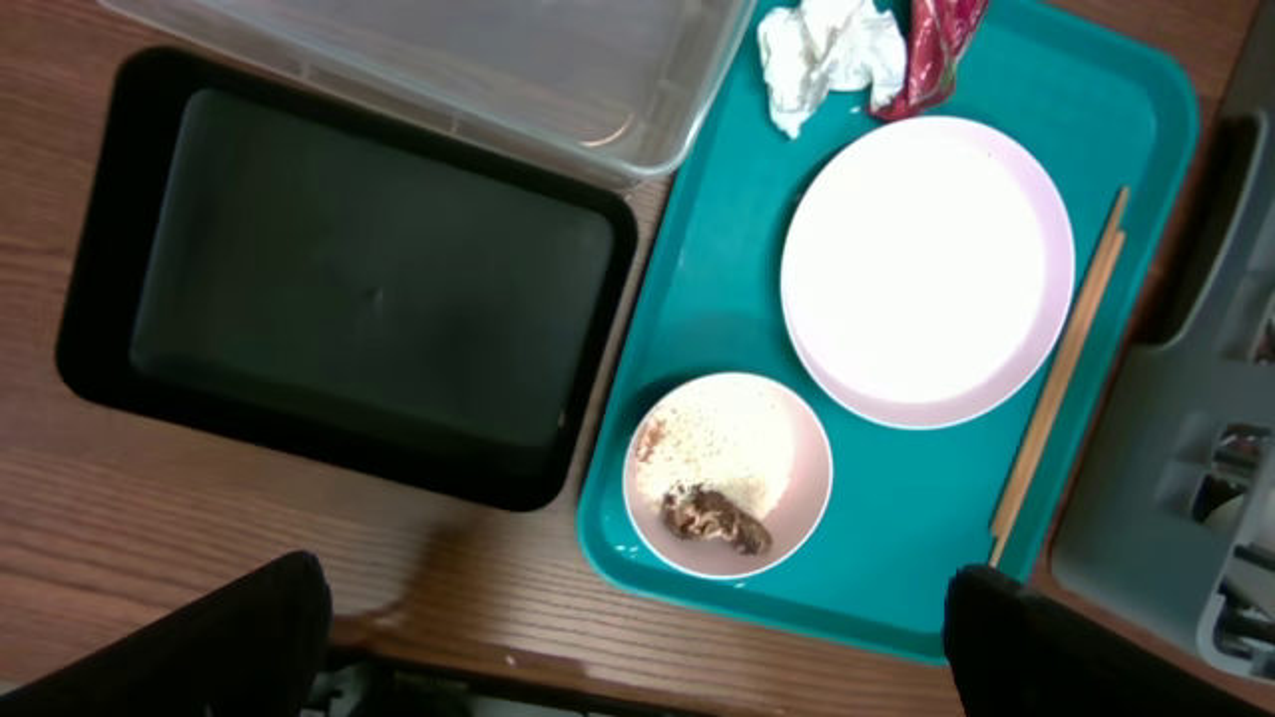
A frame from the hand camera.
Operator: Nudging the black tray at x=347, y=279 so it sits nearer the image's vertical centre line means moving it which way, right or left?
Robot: right
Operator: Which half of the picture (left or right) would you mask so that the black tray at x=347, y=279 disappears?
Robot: left
